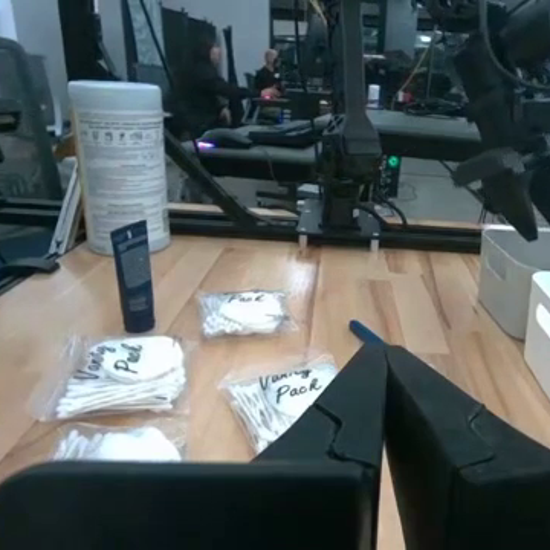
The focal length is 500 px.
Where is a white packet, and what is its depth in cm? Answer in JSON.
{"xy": [271, 397], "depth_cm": 35.3}
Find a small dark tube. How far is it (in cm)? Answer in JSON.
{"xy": [130, 243], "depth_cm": 43.9}
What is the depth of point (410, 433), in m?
0.078
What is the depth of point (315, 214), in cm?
78.6
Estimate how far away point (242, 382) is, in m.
0.384
